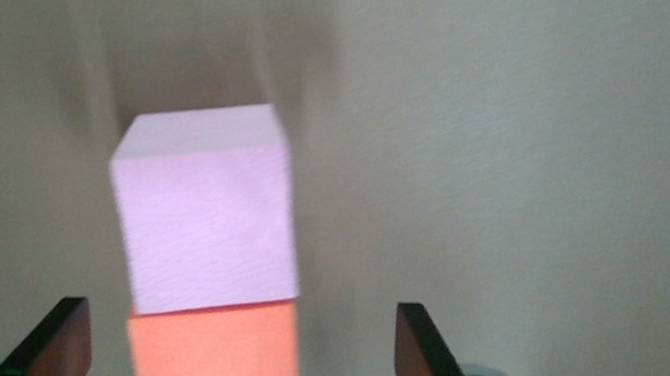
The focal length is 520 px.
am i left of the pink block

no

